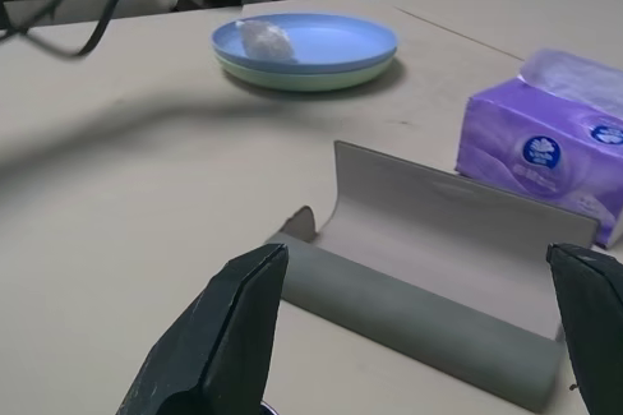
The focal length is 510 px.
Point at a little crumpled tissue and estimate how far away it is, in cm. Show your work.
Position in the image: (270, 37)
Endpoints: (241, 41), (290, 41)
Size in pixels = 290 - 241 = 49 px
True size ≈ 4.5 cm
Distance from the camera = focal length × true size / size in pixels = 510 × 4.5 / 49 = 46.8 cm
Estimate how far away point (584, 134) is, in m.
0.30
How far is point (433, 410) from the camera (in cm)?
21.3
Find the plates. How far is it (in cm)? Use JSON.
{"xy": [305, 47], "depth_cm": 55.9}
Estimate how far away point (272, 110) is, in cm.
44.6
